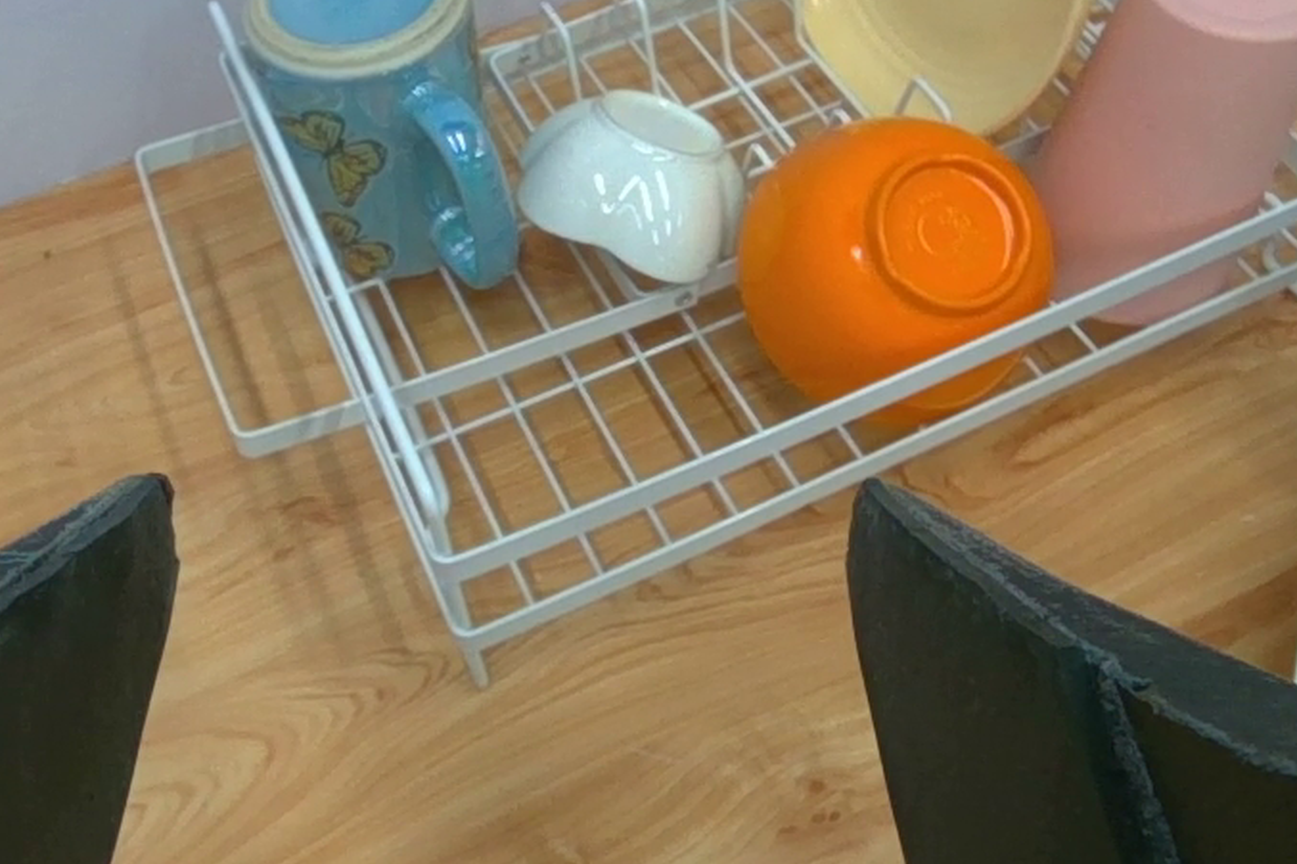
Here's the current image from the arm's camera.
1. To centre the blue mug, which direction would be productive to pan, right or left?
left
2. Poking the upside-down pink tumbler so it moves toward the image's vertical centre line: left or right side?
right
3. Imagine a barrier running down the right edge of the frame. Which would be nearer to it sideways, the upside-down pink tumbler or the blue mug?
the upside-down pink tumbler
